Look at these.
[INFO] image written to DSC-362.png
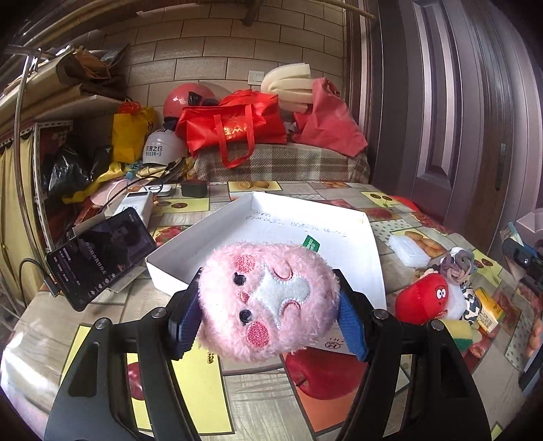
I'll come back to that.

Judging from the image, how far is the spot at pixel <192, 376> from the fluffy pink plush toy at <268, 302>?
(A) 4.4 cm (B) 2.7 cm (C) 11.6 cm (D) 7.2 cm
C
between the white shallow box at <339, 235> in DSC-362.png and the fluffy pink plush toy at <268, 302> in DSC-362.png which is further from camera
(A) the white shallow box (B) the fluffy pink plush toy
A
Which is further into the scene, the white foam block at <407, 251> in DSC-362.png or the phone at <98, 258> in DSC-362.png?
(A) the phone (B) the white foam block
B
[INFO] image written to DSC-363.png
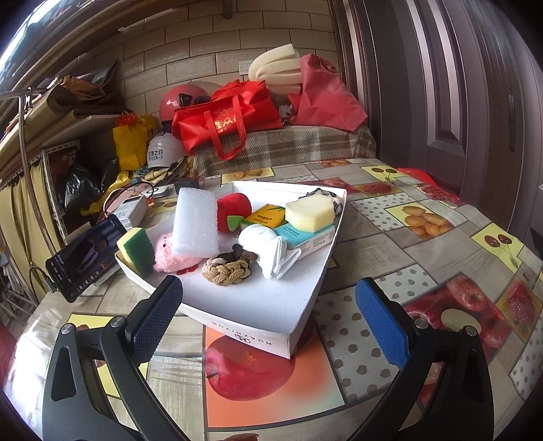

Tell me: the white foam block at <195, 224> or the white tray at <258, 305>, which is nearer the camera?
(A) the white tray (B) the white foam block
A
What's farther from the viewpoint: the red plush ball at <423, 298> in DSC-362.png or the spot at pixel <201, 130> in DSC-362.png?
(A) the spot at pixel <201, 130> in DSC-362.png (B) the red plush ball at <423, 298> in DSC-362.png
A
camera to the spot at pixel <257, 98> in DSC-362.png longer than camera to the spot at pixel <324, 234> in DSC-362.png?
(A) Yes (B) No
A
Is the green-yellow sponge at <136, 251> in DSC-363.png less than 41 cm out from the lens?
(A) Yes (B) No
A
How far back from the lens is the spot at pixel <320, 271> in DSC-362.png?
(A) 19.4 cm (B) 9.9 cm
B
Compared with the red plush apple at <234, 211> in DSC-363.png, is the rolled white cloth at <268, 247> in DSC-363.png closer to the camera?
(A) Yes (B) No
A
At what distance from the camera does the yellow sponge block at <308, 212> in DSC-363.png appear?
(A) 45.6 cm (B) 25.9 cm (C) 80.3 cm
B
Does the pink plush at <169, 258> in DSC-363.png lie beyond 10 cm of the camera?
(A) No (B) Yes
B
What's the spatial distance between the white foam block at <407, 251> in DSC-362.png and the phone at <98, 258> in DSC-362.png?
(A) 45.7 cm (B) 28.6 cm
A
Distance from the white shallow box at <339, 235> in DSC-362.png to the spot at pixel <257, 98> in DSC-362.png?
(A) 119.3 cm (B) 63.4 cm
B
